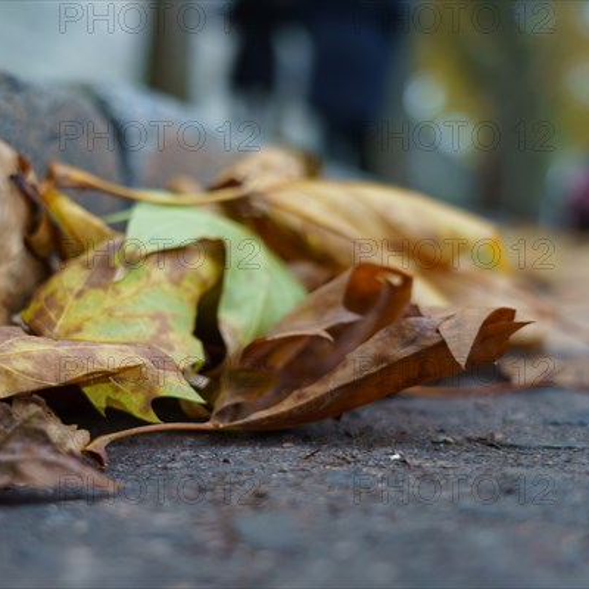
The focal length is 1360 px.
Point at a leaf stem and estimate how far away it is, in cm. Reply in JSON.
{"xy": [147, 196], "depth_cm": 75.9}
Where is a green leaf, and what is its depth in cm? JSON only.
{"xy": [127, 301], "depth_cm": 63.9}
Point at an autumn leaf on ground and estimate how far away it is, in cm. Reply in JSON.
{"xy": [346, 354], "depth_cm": 64.4}
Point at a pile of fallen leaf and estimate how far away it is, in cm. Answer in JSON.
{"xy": [173, 317], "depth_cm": 64.4}
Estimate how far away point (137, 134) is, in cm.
94.9
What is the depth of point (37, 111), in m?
0.76
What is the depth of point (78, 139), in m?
0.81
